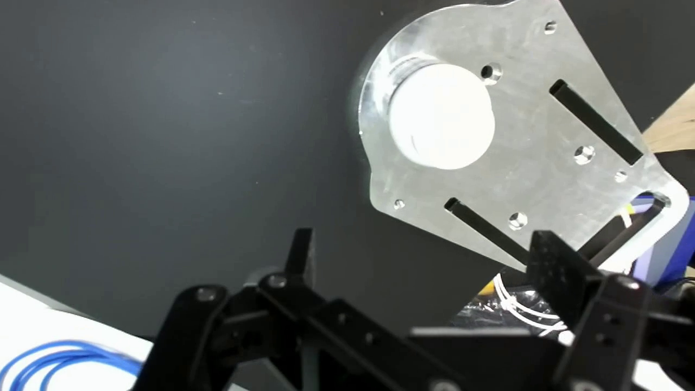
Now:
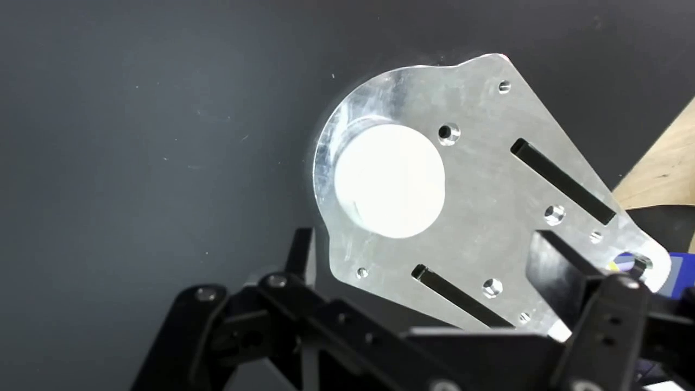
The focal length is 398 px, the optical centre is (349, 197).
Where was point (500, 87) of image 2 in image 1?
[546, 27]
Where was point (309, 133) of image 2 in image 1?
[355, 71]
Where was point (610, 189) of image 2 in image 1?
[641, 131]
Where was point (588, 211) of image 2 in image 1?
[617, 152]
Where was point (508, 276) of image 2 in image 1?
[533, 210]
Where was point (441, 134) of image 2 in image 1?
[482, 74]
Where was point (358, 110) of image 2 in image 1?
[406, 48]
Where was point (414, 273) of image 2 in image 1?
[446, 206]
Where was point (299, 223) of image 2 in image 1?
[342, 157]
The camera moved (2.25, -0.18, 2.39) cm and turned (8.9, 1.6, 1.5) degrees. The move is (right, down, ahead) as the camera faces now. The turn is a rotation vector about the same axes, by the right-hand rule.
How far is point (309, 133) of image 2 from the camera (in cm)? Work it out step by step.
Same point in image 1: (355, 71)
Lens distortion: small
Without the rotation = (355, 71) rotated by (-8.9, -1.6, -1.5) degrees = (341, 136)
Disparity in x = 341 - 309 = 32 px
Pixels from centre = 341 - 349 = -8 px
Depth = (focal length * move right - pixels from centre * move ahead) / disparity = (398 * 2.25 - (-8) * 2.39) / 32 = (895.5 - (-19.12)) / 32 = 914.62 / 32 = 28.6 cm
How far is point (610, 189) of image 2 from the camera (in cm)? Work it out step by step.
Same point in image 1: (641, 131)
Lens distortion: small
Without the rotation = (641, 131) rotated by (-8.9, -1.6, -1.5) degrees = (619, 187)
Disparity in x = 619 - 610 = 9 px, too small to triangulate
Depth by eye ≈ 30.9 cm
